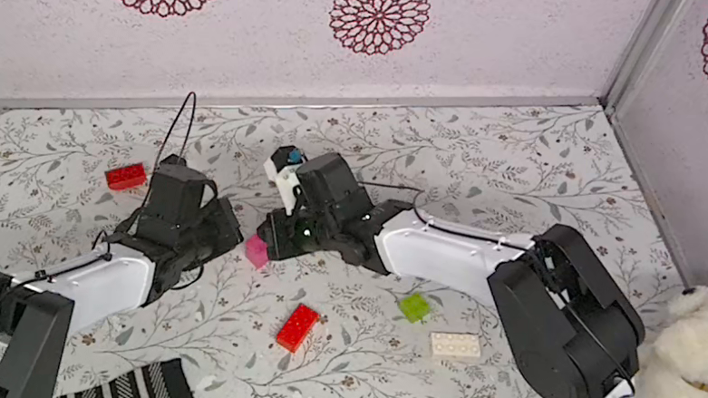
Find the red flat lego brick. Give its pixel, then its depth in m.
(303, 321), 0.946 m
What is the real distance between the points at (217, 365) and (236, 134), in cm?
43.0
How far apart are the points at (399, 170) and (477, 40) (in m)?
0.275
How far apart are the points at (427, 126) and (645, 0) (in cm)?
40.7
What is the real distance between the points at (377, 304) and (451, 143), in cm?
35.3
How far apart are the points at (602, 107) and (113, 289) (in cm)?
101.3
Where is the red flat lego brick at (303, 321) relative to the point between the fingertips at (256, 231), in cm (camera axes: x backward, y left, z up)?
3.6, -6.7, -12.2
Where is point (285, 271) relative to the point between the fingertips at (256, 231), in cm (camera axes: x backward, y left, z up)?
-3.5, -4.3, -6.4
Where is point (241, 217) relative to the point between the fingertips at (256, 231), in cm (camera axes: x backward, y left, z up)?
-9.8, 2.4, 1.4
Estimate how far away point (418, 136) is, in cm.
119.3
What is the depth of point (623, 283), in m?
1.003
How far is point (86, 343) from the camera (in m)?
0.945
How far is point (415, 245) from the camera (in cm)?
67.9
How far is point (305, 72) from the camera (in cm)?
123.8
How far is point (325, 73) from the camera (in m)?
1.243
